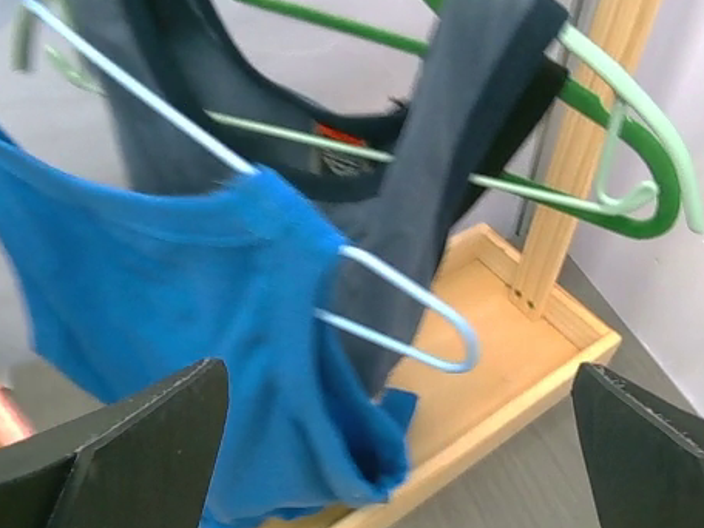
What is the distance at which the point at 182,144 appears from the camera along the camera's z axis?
0.37 meters

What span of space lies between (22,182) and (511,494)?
0.49 meters

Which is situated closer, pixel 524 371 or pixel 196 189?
pixel 196 189

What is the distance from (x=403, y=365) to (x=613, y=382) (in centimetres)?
56.7

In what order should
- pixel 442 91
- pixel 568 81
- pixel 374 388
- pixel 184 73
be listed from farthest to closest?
pixel 374 388 > pixel 184 73 > pixel 568 81 > pixel 442 91

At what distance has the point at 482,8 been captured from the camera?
0.25 metres

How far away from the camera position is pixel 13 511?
0.237 feet

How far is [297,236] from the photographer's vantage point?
9.05 inches

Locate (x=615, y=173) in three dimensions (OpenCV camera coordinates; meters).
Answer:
(0.317, -0.109, 0.709)

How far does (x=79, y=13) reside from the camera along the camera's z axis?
336mm

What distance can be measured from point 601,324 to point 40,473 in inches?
26.48

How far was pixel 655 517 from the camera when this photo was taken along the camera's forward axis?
9.4 cm

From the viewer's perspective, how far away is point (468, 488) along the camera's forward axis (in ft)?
1.93

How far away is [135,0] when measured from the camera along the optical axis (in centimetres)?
32.6

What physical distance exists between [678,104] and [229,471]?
0.54 metres

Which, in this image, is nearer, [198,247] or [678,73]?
[198,247]

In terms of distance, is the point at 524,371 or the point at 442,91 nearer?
the point at 442,91

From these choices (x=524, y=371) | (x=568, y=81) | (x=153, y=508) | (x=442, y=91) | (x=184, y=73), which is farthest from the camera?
(x=524, y=371)

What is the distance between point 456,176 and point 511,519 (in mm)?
404

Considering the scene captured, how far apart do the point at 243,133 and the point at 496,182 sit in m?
0.15

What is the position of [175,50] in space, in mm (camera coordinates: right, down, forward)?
(-97, -118, 353)

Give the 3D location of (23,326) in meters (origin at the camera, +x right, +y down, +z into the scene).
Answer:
(-0.362, 0.070, 0.698)

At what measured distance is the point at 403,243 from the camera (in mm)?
322
